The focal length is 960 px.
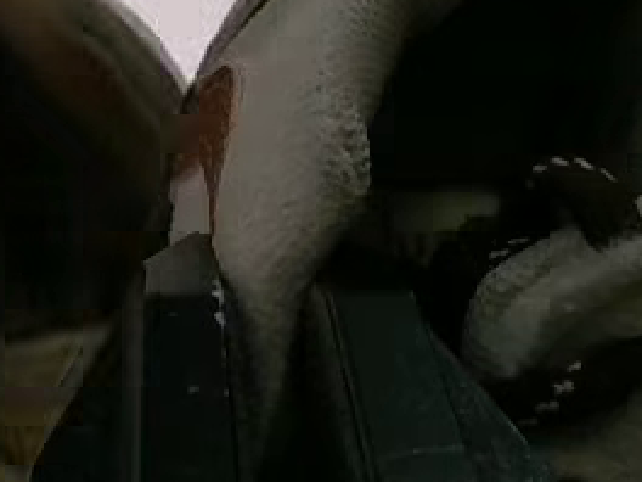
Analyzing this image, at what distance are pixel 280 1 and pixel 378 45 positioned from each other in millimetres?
16

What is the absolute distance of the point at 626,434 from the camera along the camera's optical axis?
0.09 meters

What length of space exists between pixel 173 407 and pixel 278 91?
0.03 metres

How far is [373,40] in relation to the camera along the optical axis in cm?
8.9

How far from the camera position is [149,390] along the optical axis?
2.80 inches

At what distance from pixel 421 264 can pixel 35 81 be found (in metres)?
0.10

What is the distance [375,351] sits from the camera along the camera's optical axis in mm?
80

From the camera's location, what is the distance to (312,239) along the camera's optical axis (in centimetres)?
8.4

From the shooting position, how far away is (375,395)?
0.247 feet

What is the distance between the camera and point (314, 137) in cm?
8.4

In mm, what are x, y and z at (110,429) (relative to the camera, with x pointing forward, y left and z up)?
(69, 15, -14)

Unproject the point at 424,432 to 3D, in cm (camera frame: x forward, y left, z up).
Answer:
(7.3, -0.7, -1.4)

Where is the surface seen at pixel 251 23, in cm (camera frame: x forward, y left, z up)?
(10.3, 0.7, 2.4)

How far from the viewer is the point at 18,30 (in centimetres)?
16.1

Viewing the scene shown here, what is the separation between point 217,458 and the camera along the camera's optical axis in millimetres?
67
